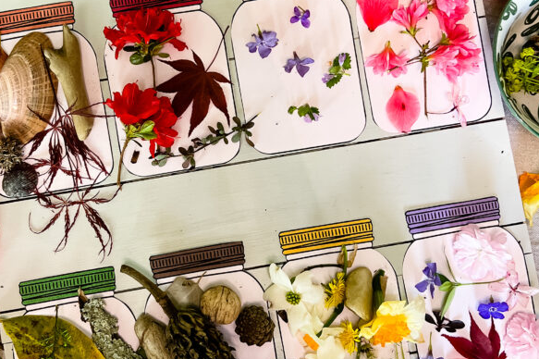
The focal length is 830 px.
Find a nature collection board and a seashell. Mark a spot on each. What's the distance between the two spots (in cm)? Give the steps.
Nature collection board: pixel (267, 208), depth ≈ 69.9 cm
Seashell: pixel (25, 90), depth ≈ 67.9 cm
Difference in the image plane ≈ 22.2 cm
Depth difference = 69.9 - 67.9 = 2.0 cm
Total distance = √(difference in the image plane² + depth difference²) = √(22.2² + 2.0²) = 22.3 cm
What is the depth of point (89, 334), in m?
0.692
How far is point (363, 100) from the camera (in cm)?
70.5
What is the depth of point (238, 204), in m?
0.699
